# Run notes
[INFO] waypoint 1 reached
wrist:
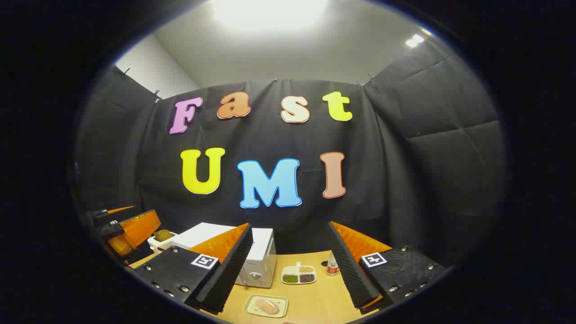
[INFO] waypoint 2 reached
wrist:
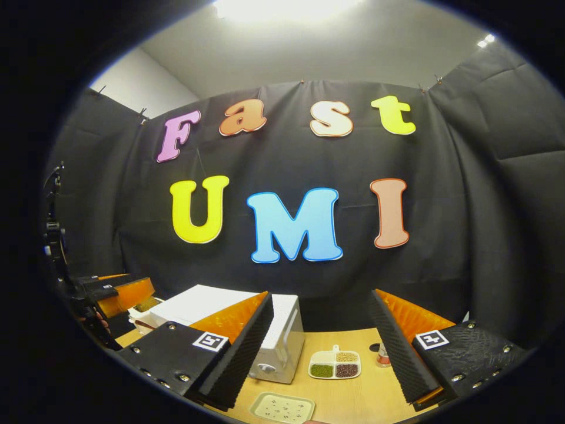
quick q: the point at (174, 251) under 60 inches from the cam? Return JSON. {"estimate": true}
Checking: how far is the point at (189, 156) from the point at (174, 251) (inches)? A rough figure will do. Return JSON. {"estimate_in": 20}
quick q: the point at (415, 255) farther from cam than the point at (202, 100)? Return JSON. {"estimate": false}
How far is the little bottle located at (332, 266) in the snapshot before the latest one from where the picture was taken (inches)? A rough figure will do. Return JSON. {"estimate_in": 18}
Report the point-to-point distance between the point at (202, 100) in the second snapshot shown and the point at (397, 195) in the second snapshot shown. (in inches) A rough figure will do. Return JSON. {"estimate_in": 47}
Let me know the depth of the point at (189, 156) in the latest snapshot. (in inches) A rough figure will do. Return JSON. {"estimate_in": 33}
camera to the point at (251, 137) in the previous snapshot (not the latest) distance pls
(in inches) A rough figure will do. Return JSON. {"estimate_in": 33}
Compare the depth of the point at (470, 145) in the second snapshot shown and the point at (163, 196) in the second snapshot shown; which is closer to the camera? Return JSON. {"estimate": "point at (470, 145) in the second snapshot shown"}
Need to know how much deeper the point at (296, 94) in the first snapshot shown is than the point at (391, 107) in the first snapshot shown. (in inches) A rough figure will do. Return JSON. {"estimate_in": 10}
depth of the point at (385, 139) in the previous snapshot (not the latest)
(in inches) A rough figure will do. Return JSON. {"estimate_in": 30}
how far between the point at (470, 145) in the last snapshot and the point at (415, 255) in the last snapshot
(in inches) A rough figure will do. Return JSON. {"estimate_in": 24}
